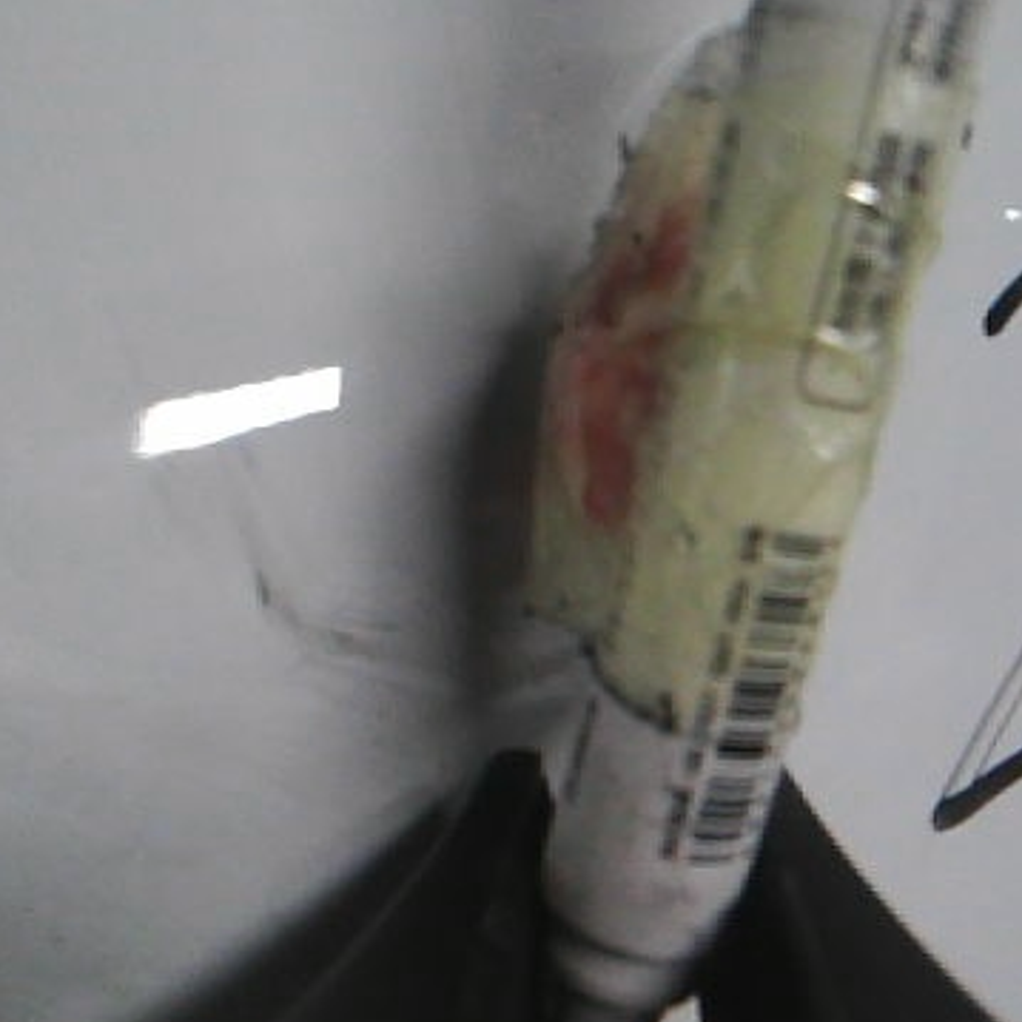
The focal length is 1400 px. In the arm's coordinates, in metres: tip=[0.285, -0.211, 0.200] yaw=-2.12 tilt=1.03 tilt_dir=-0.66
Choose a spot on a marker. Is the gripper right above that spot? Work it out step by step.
Marker: pixel (752, 491)
Spot straight below the gripper: (622, 860)
Gap right in the picture ≈ -0.003 m
Gap up in the picture ≈ 0.004 m
Picture right, in the arm's axes = (cos(yaw), sin(yaw)) = (cos(-2.12), sin(-2.12)) = (-0.522, -0.853)
Picture up, in the arm's axes = (-sin(yaw), cos(yaw)) = (0.853, -0.522)
Move = gap right × picture right + gap up × picture up = -0.003 × (-0.522, -0.853) + 0.004 × (0.853, -0.522) = (0.005, 0.000) m
New position = tip + move = (0.285, -0.211) + (0.005, 0.000) = (0.290, -0.211) m
Length of the move = √(0.005² + 0.000²) = 0.005 m
Lined up (within 0.02 m)? 0.005 < 0.02, so yes
